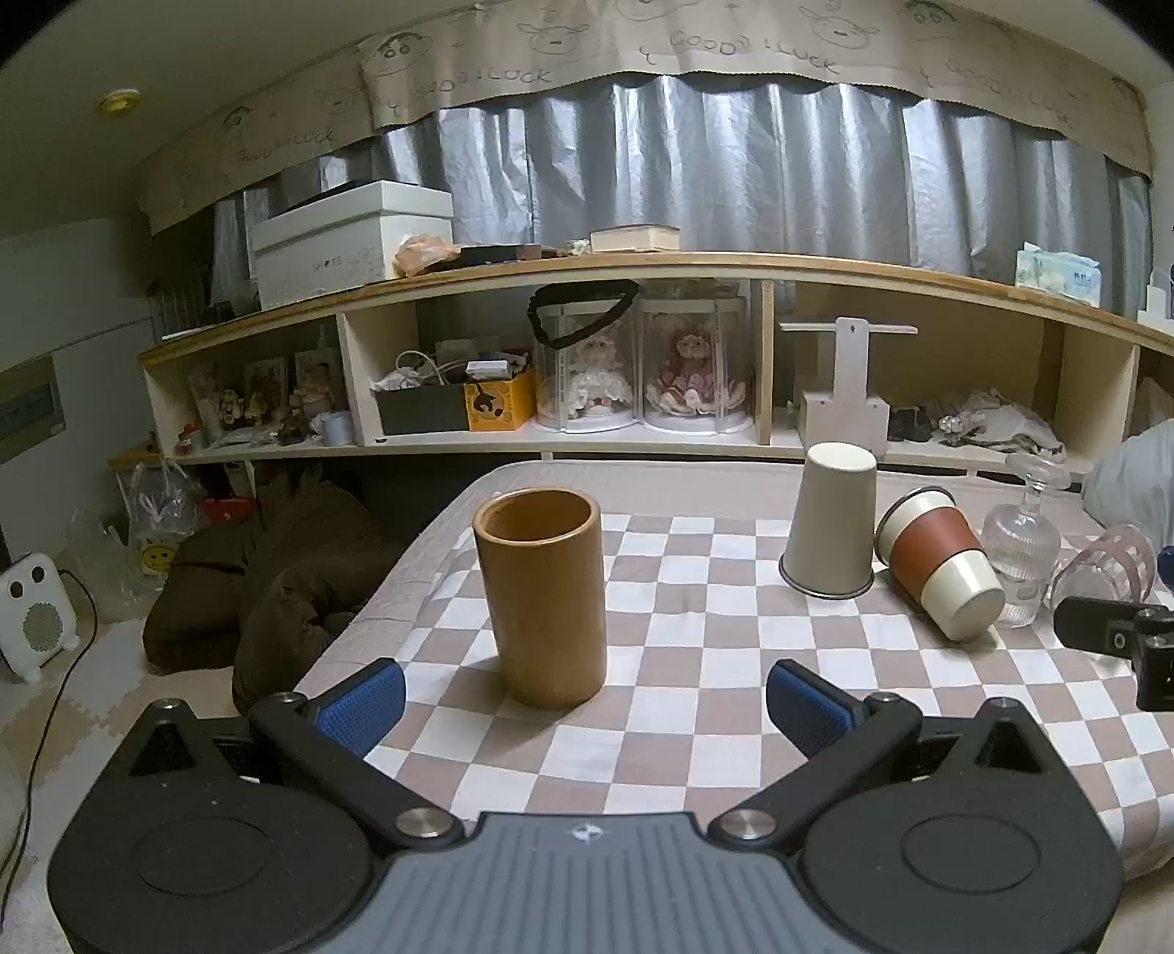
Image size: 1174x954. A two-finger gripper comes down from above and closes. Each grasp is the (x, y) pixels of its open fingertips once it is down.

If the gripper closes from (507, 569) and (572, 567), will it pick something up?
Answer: No

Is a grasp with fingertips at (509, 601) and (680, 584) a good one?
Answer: No

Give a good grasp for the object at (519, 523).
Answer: [[464, 569], [619, 548]]

